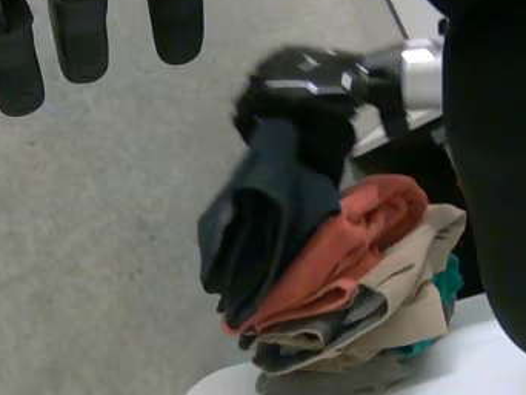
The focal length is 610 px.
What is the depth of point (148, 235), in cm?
104.5
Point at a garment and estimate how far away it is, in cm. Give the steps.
Pixel: (383, 206)
Edge pixels: (282, 322), (406, 179)
Apparent span = √((406 − 282)² + (322 − 179)²) = 189 px
Real span ≈ 20.1 cm
Distance = focal length × real span / apparent span = 610 × 20.1 / 189 = 64.9 cm
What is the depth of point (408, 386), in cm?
62.3
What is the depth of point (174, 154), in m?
1.167
